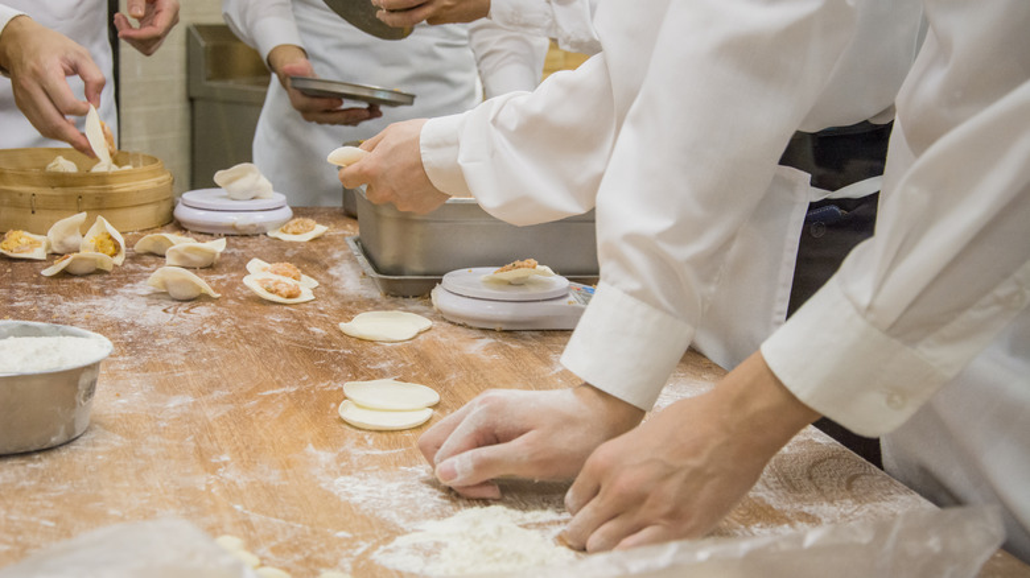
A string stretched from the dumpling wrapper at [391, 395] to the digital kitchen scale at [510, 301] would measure 0.26 m.
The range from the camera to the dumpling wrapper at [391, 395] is 1.38 m.
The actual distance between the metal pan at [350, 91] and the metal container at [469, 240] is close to 0.44 m.
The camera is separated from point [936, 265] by 1.10 m.
